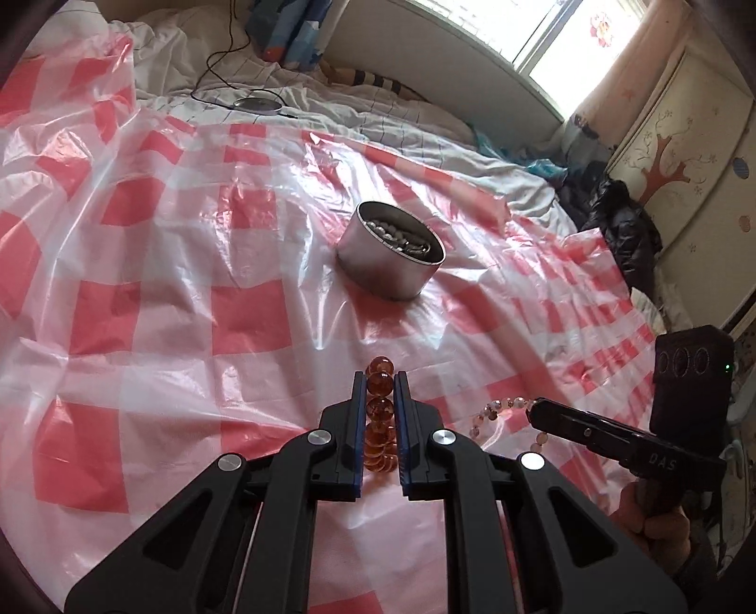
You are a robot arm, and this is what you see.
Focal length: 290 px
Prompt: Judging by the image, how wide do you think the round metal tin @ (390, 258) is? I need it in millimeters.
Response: 89 mm or so.

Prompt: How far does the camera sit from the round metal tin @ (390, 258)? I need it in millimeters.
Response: The round metal tin @ (390, 258) sits about 238 mm away.

